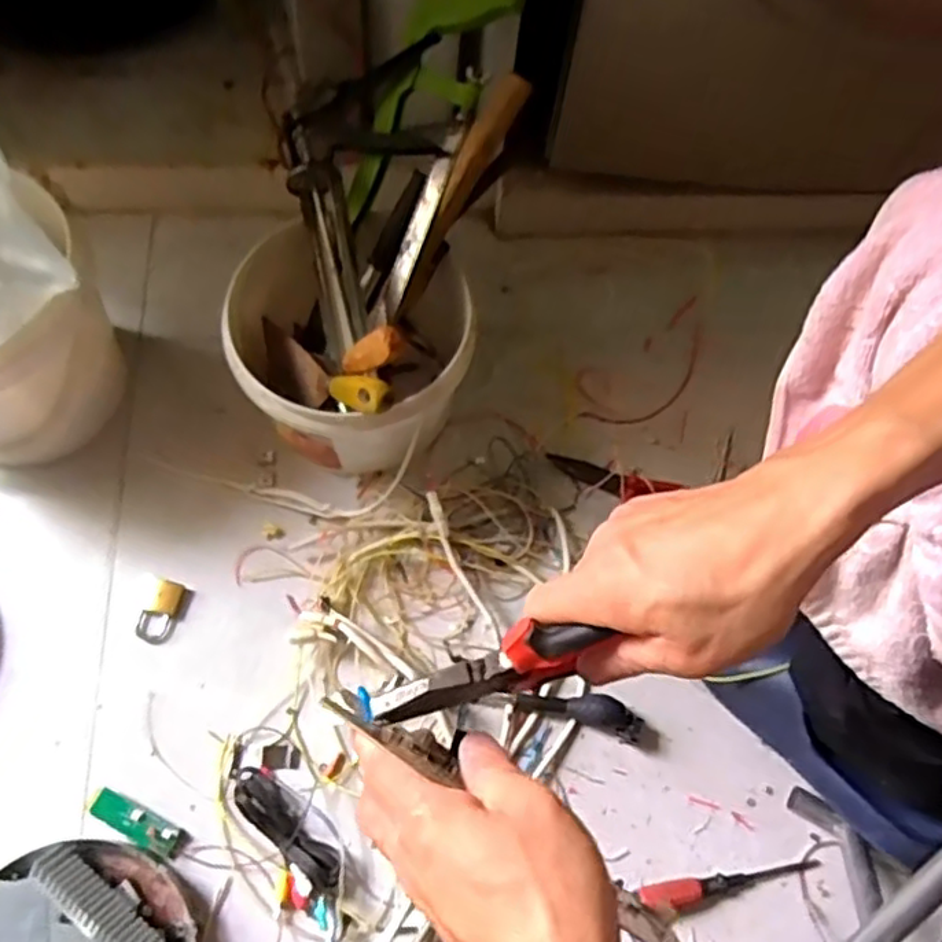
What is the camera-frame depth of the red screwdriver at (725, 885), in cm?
66.9
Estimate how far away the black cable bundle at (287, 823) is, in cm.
67.0
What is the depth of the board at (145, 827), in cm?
66.6
